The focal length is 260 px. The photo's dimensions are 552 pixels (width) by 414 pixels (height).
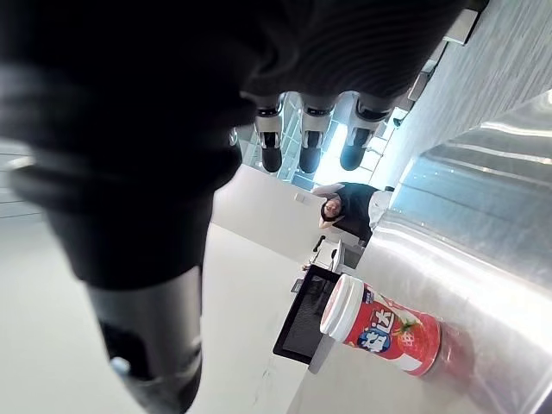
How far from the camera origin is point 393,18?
63 mm

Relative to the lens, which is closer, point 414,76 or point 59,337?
point 414,76

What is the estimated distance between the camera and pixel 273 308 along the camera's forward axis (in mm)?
1736

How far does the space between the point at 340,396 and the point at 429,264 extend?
0.905ft

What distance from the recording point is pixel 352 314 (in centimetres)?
22.1

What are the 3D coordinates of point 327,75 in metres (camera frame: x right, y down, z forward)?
(0.018, -0.044, 0.081)

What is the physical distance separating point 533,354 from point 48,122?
26.0 cm

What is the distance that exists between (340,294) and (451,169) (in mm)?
313

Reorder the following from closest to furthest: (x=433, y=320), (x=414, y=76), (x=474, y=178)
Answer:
1. (x=414, y=76)
2. (x=433, y=320)
3. (x=474, y=178)

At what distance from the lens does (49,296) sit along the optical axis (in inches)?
52.42

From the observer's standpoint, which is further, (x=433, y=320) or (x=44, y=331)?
(x=44, y=331)

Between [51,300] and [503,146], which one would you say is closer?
[503,146]

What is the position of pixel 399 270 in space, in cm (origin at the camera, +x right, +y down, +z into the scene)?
(21.1, 8.8, 42.3)

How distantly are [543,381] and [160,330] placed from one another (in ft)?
0.713

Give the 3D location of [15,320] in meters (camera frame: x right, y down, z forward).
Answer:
(-1.139, 0.468, 1.145)

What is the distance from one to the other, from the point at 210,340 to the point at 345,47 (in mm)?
1459

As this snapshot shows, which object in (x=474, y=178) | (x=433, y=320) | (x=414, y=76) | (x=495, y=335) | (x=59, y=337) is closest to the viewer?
(x=414, y=76)

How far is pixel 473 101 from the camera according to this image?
70.13 inches

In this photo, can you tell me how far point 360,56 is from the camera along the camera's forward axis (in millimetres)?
74

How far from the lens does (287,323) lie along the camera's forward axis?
1016mm

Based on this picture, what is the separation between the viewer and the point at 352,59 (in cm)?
7.5

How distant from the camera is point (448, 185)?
0.387 m

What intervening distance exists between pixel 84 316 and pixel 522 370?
62.10 inches
